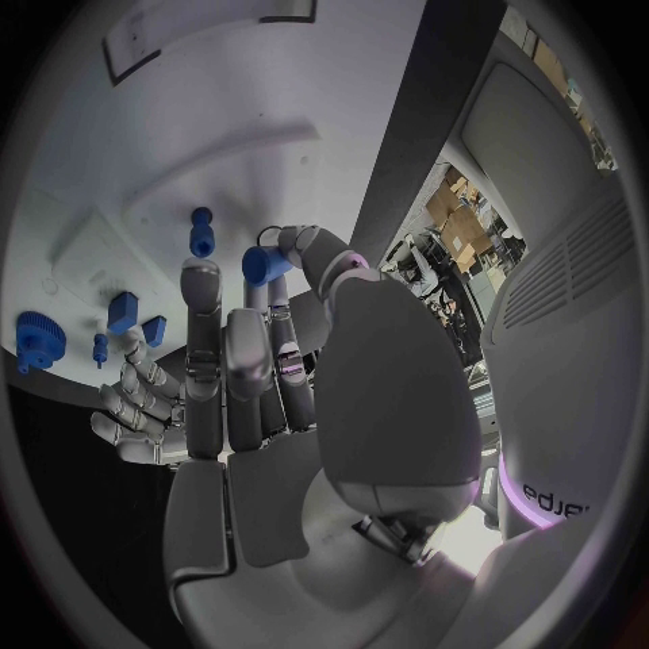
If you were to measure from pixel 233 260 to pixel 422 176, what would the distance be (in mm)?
188

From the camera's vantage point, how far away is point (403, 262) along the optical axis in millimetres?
2295

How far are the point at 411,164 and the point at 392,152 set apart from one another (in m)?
0.031

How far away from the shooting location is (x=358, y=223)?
171 millimetres

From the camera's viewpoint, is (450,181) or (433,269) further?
(433,269)

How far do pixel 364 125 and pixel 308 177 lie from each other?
1.75 inches

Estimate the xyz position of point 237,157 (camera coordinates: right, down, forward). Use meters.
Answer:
(-0.040, -0.063, 0.068)

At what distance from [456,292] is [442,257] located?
43.8 cm

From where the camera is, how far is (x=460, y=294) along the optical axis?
6.796 feet

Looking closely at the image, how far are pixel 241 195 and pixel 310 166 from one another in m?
0.042

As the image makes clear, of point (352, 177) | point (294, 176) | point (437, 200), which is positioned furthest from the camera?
point (437, 200)

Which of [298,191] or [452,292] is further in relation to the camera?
[452,292]

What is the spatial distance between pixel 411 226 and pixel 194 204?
2.447m

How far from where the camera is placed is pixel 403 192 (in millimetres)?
156

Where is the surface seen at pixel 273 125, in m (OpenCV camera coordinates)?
(-0.023, -0.078, 0.067)

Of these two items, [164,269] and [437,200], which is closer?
[164,269]

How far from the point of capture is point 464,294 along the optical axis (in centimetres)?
204.2

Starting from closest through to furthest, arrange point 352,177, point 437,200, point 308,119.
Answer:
point 308,119 < point 352,177 < point 437,200

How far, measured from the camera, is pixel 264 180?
8.5 centimetres

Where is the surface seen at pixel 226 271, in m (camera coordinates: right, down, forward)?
(-0.073, -0.032, 0.128)

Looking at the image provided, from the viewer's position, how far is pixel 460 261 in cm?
164.0

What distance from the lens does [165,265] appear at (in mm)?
90

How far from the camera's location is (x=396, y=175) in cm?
13.3
